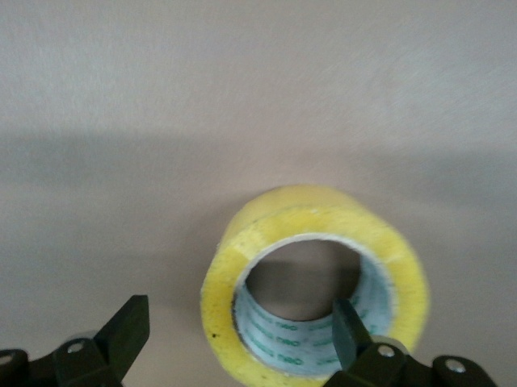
The TCP must translate sideways to align with the tape at (323, 211), by 3.8 centimeters to the right.
Relative to where the jaws point in the wrist view, the tape at (323, 211) is 5.8 centimeters up.
